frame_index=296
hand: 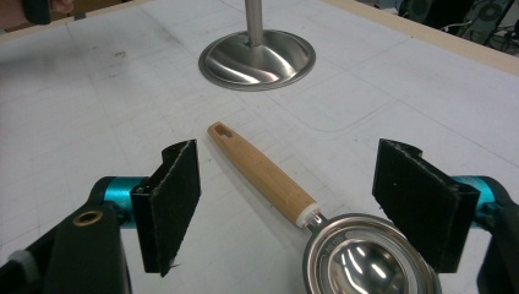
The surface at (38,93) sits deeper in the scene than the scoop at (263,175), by 0.123 meters.
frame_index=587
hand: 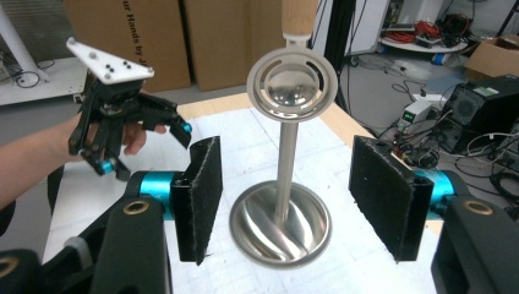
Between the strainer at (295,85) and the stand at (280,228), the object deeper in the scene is the stand.
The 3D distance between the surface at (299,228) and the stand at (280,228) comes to 0.025 meters.
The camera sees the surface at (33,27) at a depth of 2.437 meters.
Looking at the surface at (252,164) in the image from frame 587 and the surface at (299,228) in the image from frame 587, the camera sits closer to the surface at (299,228) in the image from frame 587.
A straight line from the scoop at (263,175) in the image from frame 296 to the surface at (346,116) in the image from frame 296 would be 0.112 meters long.
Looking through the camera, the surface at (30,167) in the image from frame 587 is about 0.366 meters away.
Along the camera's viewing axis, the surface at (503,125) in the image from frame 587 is 1.360 meters out.
